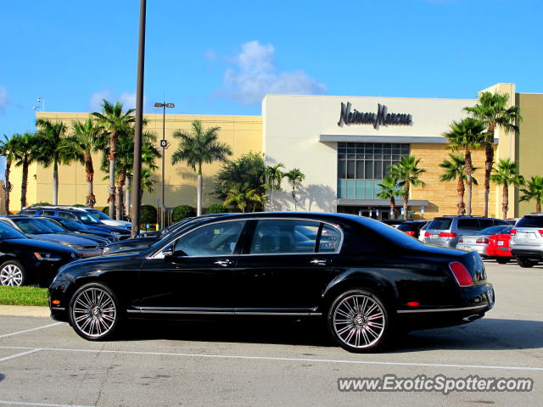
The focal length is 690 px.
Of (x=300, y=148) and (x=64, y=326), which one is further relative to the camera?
(x=300, y=148)

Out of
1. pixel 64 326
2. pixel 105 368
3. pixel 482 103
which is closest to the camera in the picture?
pixel 105 368

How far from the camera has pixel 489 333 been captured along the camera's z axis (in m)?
9.52

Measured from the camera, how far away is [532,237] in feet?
70.8

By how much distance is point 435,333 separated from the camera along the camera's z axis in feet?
31.1

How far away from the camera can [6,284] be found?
551 inches

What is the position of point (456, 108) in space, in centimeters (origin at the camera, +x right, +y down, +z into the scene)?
(1948, -999, 7300)

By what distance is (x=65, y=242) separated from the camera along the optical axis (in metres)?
16.7

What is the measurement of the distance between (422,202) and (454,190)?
425 cm

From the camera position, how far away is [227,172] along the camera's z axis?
71812 mm

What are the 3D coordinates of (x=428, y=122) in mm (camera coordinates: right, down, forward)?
(16454, -8517, 72688)

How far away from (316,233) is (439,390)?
256 cm

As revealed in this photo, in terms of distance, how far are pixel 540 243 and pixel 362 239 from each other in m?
15.0

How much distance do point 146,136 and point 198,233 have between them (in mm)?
56703

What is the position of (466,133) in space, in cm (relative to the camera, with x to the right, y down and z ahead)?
(1461, -525, 5188)

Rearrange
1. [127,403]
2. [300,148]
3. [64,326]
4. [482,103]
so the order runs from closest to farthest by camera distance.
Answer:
[127,403] → [64,326] → [482,103] → [300,148]

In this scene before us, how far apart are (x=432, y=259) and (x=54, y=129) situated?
53531 mm

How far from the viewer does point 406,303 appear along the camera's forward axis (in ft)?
25.8

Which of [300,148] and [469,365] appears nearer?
[469,365]

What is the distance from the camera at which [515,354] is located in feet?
26.4

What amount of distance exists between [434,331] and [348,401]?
155 inches

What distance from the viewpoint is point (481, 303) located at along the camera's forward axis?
806cm

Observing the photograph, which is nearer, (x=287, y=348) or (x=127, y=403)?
(x=127, y=403)
